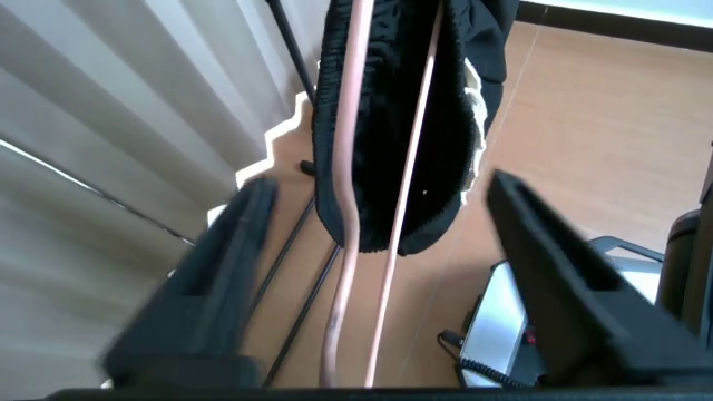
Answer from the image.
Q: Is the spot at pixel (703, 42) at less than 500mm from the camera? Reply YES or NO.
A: NO.
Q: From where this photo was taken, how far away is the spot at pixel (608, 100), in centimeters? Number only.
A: 122.1
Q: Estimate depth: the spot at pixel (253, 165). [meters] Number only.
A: 1.320
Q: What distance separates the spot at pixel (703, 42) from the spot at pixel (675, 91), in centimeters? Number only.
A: 19.4
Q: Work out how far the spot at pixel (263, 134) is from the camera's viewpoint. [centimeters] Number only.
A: 130.6
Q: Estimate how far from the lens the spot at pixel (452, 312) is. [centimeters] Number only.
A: 104.1
